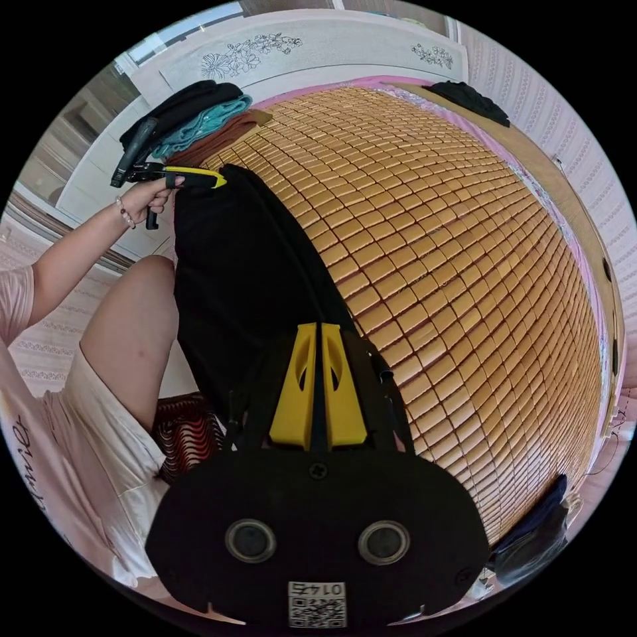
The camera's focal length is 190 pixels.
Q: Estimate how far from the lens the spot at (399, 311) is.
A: Around 238 mm.
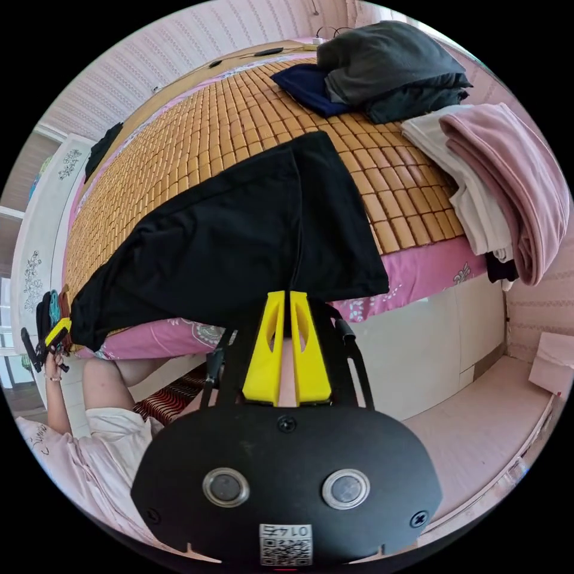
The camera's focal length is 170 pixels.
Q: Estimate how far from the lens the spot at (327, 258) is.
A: Around 217 mm.
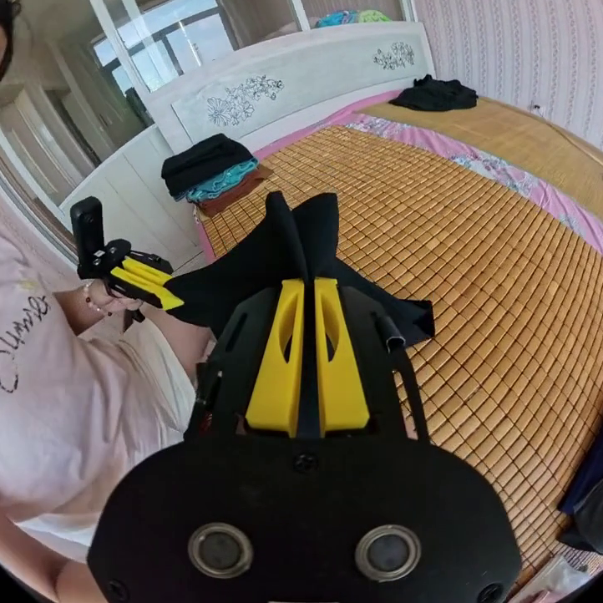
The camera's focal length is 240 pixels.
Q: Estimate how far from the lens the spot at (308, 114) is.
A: Around 1207 mm.
